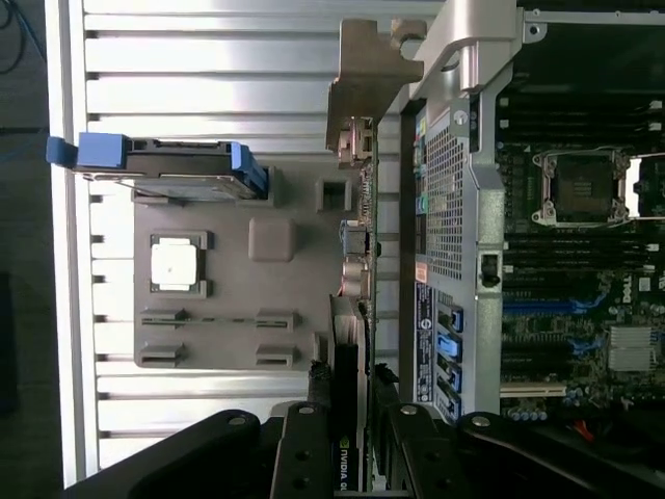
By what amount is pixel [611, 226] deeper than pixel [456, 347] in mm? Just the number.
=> 124
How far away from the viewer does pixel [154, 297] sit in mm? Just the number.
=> 397
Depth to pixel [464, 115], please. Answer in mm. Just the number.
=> 258
